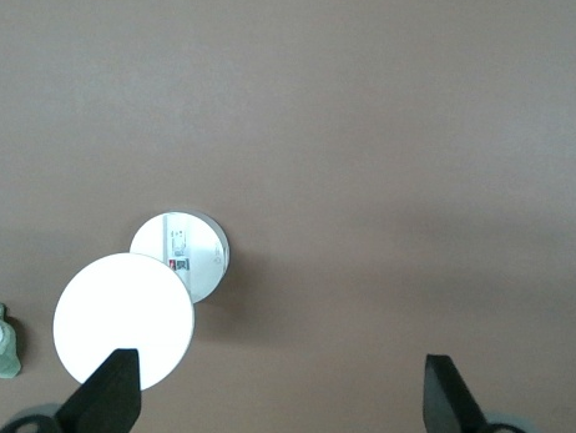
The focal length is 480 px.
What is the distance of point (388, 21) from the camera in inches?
23.12

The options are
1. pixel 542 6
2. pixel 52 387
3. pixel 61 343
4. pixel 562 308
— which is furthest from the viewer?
pixel 52 387

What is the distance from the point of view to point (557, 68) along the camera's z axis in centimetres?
58.5

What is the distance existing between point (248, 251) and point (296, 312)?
102 mm

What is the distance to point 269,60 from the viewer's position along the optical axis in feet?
1.968

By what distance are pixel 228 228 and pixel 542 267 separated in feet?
1.361

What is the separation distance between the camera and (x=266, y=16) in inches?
23.35

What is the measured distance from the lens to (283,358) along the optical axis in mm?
651

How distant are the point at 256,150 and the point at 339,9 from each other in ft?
0.670

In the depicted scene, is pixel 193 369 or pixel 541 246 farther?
pixel 193 369

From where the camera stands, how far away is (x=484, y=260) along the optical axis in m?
0.622

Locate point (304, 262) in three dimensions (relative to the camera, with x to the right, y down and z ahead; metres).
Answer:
(0.023, 0.060, 0.632)

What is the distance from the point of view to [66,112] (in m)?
0.620

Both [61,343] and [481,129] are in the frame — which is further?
[481,129]

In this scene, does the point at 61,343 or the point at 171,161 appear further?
the point at 171,161

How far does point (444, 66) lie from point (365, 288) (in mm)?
301

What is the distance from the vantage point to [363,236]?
62.5 centimetres

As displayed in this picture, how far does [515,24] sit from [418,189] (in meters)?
0.239

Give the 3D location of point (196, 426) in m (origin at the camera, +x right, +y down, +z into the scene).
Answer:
(-0.123, 0.283, 0.669)

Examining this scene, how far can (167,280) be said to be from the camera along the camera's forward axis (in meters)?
0.426

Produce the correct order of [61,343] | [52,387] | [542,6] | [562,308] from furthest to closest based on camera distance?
[52,387]
[562,308]
[542,6]
[61,343]

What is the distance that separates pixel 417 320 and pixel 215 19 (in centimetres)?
46.5

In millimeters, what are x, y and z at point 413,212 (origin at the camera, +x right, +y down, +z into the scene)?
(162, -5, 618)
